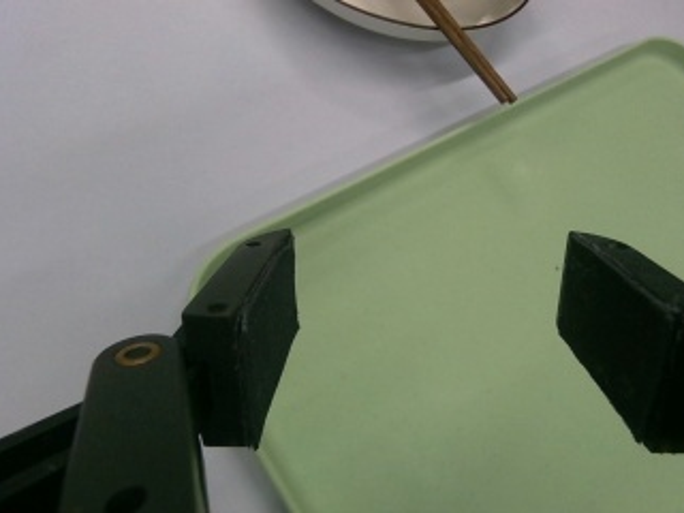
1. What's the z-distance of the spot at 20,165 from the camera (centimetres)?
20.7 centimeters or so.
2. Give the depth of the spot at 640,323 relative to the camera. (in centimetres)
About 7.3 centimeters from the camera.
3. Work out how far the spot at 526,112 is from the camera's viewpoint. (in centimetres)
Around 26.3 centimeters.
